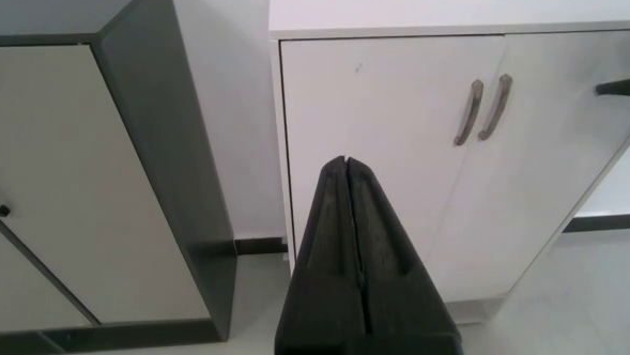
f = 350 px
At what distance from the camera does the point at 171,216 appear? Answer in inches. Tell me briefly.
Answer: Approximately 23.1 inches.
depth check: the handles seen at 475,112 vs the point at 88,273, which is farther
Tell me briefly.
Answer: the point at 88,273
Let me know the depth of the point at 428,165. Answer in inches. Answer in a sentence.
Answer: That's 21.3 inches.
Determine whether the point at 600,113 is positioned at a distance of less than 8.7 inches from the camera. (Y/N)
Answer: N.
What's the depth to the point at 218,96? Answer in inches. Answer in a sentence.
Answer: The point at 218,96 sits about 30.0 inches away.
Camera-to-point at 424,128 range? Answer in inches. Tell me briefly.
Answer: 19.5 inches, roughly.
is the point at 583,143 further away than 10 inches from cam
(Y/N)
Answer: Y.
